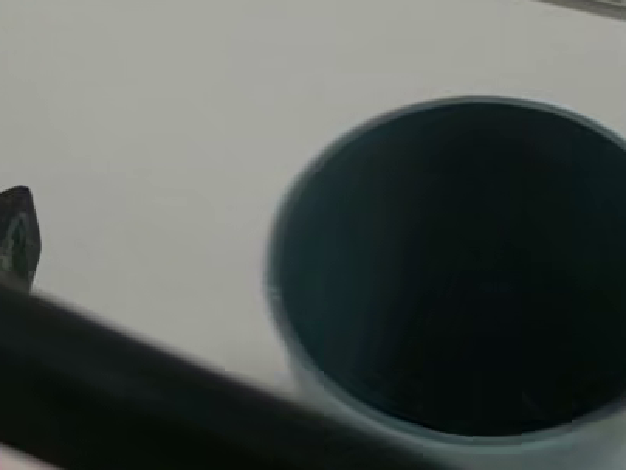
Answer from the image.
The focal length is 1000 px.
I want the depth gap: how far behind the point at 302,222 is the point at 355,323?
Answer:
~1.2 in
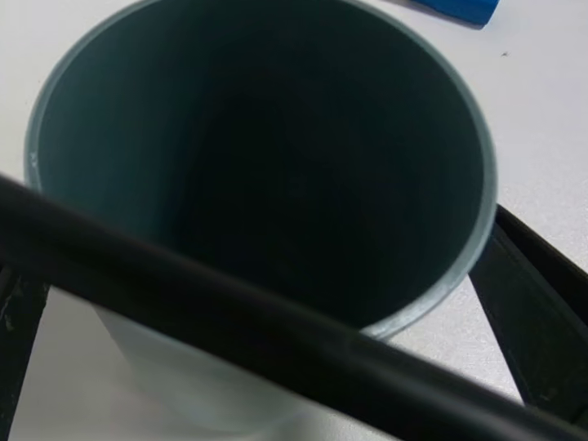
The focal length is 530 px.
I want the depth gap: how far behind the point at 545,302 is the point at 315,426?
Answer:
~2.6 in
